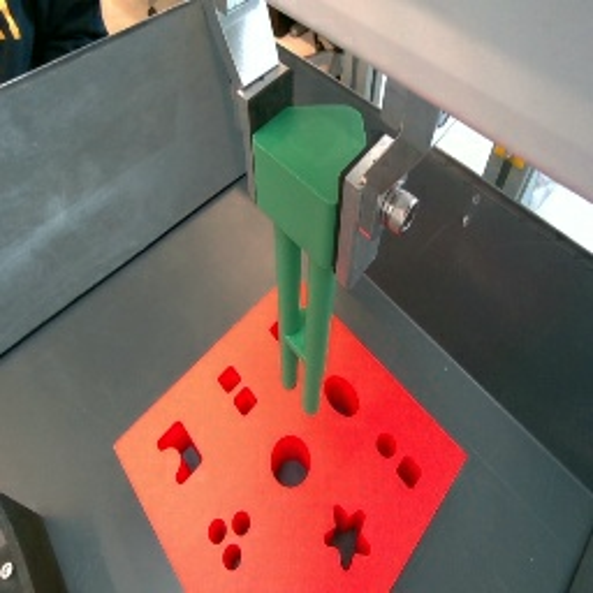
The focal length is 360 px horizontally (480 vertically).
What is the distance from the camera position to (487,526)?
34.0 centimetres

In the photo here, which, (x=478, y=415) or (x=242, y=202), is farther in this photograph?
(x=242, y=202)

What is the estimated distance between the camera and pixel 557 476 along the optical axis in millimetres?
360

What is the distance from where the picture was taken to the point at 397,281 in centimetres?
44.4

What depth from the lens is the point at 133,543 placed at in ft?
1.112

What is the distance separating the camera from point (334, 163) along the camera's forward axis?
0.124 metres

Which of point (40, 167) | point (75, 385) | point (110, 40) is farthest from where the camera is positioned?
point (110, 40)

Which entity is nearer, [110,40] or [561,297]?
[561,297]

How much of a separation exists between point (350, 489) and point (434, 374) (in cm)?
16.5

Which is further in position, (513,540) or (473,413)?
(473,413)

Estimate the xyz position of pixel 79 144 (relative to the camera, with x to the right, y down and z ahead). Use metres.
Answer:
(-0.276, -0.149, 0.471)

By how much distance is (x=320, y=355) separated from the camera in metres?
0.188

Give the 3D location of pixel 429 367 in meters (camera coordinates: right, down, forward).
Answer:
(0.162, 0.062, 0.418)

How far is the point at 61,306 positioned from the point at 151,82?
26.3cm

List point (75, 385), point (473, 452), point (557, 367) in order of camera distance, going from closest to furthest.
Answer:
point (557, 367) → point (473, 452) → point (75, 385)

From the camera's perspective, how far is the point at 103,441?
384 millimetres

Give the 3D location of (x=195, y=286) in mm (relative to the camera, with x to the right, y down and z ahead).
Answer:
(-125, -10, 480)

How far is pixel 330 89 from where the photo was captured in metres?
0.401

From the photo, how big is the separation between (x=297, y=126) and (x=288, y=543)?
253 millimetres

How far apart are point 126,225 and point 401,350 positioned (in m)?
0.384

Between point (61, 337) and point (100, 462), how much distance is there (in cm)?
14.5

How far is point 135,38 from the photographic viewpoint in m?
0.496

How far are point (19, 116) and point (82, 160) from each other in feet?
0.244
